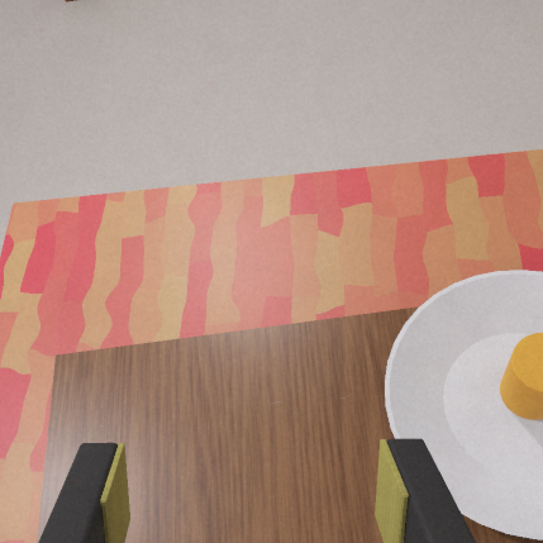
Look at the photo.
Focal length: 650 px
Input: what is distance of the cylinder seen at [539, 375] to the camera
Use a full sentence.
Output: From the lens, the cylinder seen at [539, 375] is about 36.4 centimeters away.
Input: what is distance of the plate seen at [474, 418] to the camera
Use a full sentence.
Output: From the lens, the plate seen at [474, 418] is about 40.7 centimeters away.
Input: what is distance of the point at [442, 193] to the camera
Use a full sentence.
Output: From the lens, the point at [442, 193] is about 50.2 centimeters away.
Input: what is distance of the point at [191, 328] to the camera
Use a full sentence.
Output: From the lens, the point at [191, 328] is about 47.9 centimeters away.
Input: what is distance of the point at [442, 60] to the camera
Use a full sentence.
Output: From the lens, the point at [442, 60] is about 175.8 centimeters away.
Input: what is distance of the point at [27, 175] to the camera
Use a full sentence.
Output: From the lens, the point at [27, 175] is about 181.2 centimeters away.
